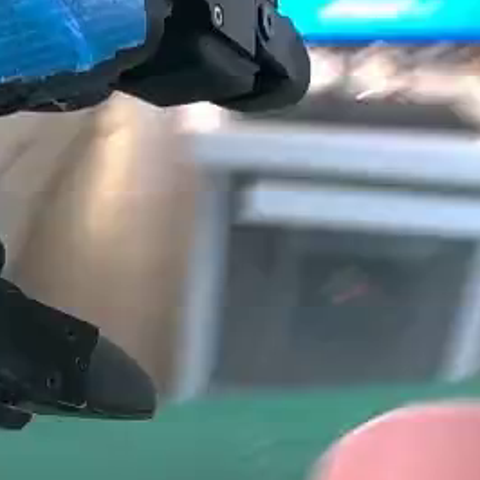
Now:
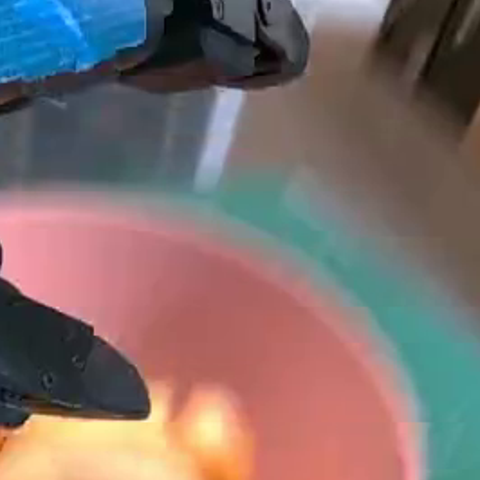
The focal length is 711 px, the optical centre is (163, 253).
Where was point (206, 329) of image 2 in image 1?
out of view
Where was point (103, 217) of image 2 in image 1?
out of view
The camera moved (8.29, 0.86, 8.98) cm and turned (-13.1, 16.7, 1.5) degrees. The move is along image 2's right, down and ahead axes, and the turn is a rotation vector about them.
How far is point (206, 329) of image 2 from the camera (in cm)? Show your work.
Same point in image 1: out of view, so can't triangulate
Depth by eye ≈ 28.1 cm
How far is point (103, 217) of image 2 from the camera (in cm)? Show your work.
Same point in image 1: out of view, so can't triangulate
Depth by eye ≈ 27.9 cm
